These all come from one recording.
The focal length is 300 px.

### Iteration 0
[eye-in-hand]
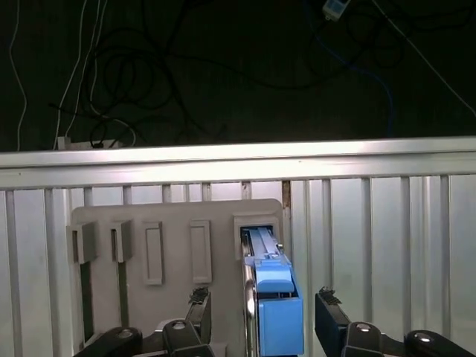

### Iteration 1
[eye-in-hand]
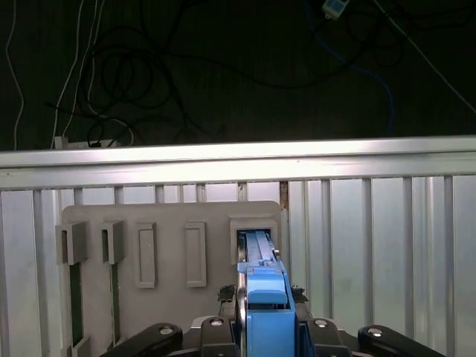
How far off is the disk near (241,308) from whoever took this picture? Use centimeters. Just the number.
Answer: 13.0
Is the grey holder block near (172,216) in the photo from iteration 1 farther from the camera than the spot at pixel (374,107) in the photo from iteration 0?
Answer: no
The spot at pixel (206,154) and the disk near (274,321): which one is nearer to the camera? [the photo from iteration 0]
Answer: disk near (274,321)
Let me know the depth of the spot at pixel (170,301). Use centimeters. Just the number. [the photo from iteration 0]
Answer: 28.7
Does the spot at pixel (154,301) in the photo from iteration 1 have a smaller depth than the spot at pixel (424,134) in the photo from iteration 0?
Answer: yes
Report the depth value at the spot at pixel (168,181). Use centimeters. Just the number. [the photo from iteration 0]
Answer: 29.3
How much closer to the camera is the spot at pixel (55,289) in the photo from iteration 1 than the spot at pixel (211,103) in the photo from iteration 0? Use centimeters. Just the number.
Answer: 83.1
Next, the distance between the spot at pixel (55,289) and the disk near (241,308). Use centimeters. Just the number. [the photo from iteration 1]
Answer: 24.2
